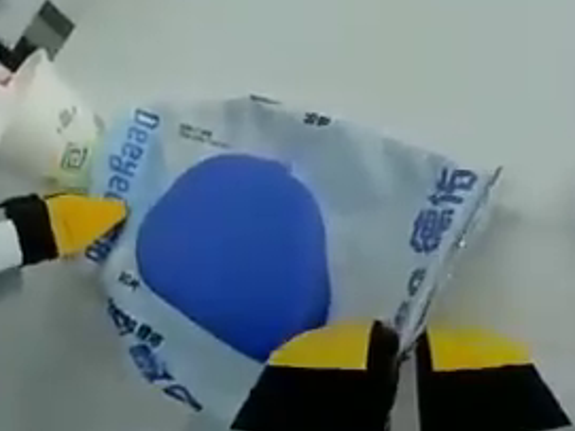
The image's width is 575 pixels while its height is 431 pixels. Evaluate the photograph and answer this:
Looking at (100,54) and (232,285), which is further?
(100,54)

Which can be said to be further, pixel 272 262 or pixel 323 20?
pixel 323 20

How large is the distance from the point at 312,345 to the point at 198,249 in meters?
0.094

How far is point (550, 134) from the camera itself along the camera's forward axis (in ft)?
0.424

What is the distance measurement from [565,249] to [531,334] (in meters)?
0.028

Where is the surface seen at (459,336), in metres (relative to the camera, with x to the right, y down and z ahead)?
(0.040, 0.031, 0.101)

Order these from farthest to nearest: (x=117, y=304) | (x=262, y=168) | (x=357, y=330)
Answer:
(x=117, y=304), (x=262, y=168), (x=357, y=330)

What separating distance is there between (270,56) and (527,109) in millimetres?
142

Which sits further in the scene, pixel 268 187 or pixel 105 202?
pixel 105 202

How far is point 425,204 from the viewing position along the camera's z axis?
13.1cm

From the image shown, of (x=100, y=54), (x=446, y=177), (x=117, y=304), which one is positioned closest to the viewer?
(x=446, y=177)

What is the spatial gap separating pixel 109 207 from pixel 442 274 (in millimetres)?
163

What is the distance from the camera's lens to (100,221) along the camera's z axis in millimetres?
208

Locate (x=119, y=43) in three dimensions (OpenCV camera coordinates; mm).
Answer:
(-163, -149, 378)

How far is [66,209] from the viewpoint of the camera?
0.645 feet

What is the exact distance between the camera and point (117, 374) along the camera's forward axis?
210 mm

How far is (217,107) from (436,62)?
104 millimetres

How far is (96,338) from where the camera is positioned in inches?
9.08

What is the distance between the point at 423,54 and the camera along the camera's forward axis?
17.4 centimetres

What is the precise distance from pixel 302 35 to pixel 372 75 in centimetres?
6.1

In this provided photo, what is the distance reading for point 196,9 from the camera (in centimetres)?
31.3

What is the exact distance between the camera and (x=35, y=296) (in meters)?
0.294

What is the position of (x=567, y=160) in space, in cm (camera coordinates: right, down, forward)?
(8.9, -1.5, 12.3)
